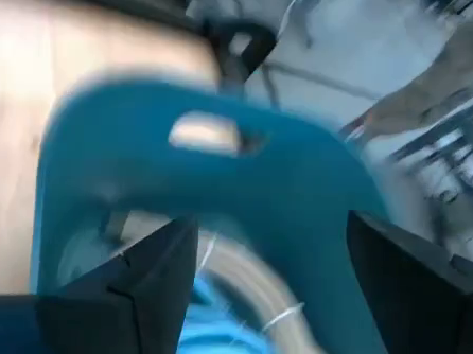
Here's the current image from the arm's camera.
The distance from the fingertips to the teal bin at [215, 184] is 0.117 meters.
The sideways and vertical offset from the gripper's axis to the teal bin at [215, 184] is 0.025 meters to the left and 0.034 meters down.
